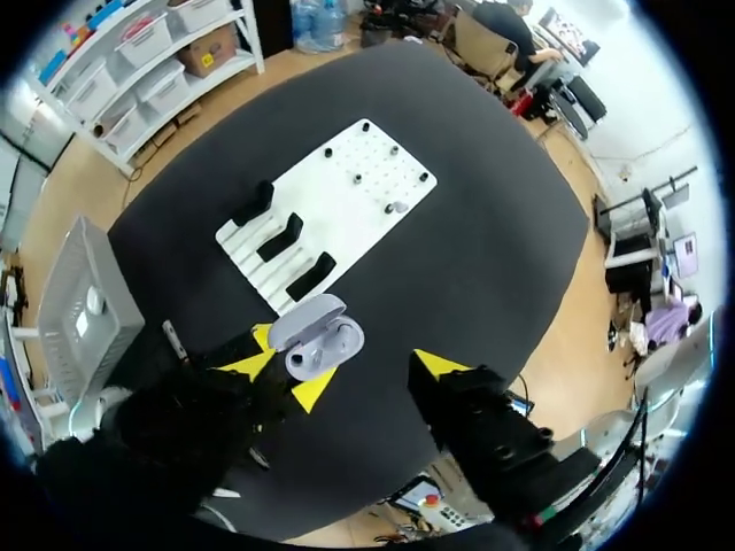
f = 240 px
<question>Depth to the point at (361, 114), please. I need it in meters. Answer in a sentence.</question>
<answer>The point at (361, 114) is at a depth of 0.349 metres.</answer>
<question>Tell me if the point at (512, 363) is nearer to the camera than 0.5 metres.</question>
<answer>yes</answer>
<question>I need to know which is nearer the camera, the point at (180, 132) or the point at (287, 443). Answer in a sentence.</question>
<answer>Comparing the point at (180, 132) and the point at (287, 443), the smaller distance from the camera belongs to the point at (287, 443).</answer>
